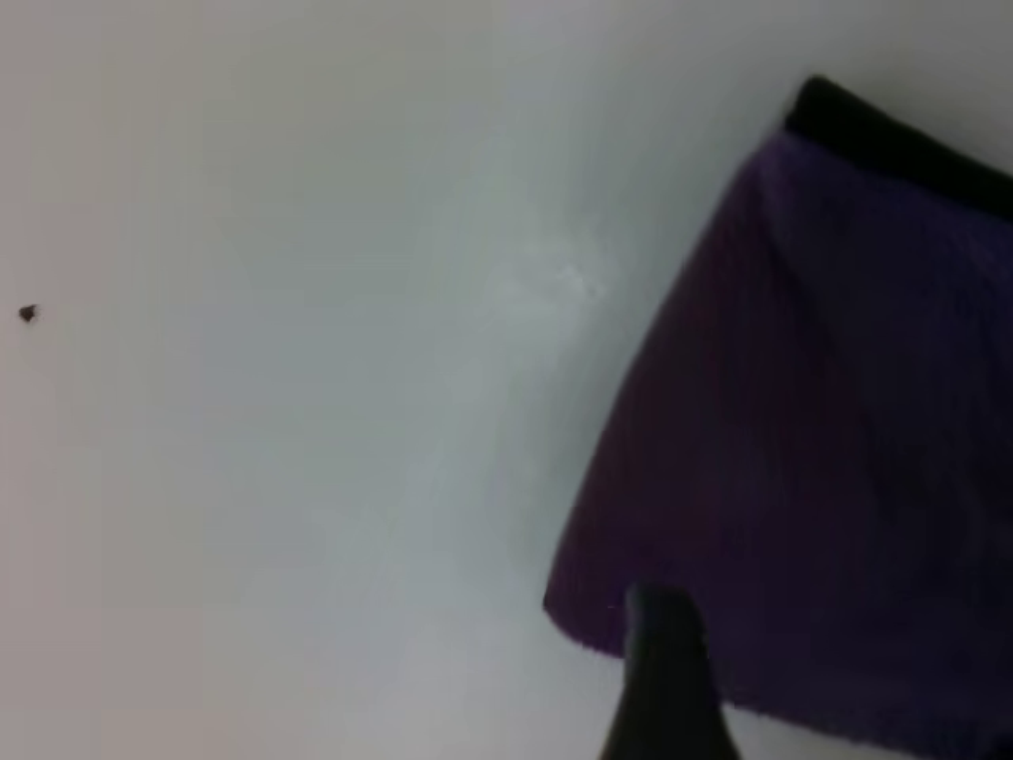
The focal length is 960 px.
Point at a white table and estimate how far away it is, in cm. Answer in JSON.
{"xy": [285, 475], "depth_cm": 22.8}
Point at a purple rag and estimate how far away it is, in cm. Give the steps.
Location: (808, 444)
Edges: (756, 711), (960, 198)
Apparent size = sqrt((960 - 756)^2 + (711 - 198)^2) = 552 px
Real size ≈ 11.5 cm
Distance = focal length * real size / apparent size = 960 * 11.5 / 552 = 20.0 cm
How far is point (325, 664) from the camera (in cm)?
23.3
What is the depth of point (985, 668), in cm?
20.3
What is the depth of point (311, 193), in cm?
22.0
